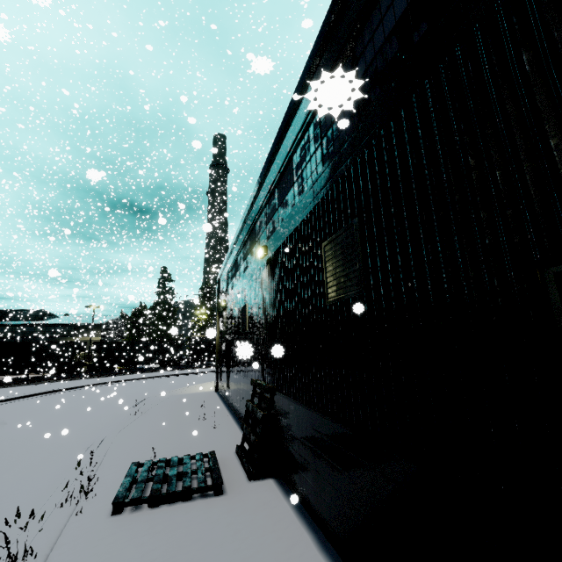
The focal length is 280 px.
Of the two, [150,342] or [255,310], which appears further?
[150,342]

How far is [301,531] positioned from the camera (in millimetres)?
4332

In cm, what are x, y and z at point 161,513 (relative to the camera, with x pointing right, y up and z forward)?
(-211, -409, 495)

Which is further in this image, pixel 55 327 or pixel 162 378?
pixel 55 327

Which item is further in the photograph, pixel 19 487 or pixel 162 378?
pixel 162 378

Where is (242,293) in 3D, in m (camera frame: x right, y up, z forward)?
(-1.56, -0.52, 11.46)

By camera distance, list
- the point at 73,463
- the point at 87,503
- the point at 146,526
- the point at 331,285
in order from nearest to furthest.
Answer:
the point at 331,285 < the point at 146,526 < the point at 87,503 < the point at 73,463

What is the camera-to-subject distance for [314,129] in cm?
551

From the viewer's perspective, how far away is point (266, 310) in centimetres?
786

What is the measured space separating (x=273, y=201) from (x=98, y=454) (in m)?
8.70

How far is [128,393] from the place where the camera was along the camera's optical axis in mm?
20969

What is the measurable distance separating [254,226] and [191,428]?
25.5 ft

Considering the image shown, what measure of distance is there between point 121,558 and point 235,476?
273cm

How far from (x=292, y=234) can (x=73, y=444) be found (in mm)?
10667

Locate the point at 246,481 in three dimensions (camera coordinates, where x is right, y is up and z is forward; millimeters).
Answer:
(-745, -4312, 6039)

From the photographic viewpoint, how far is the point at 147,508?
5.11m

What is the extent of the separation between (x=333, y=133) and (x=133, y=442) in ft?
33.9

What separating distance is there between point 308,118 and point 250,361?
289 inches

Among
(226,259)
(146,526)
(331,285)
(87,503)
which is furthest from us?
(226,259)

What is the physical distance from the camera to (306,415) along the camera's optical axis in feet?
16.4

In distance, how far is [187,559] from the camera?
3.82 metres

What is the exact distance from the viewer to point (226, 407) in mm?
13594

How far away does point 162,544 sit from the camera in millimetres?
4145
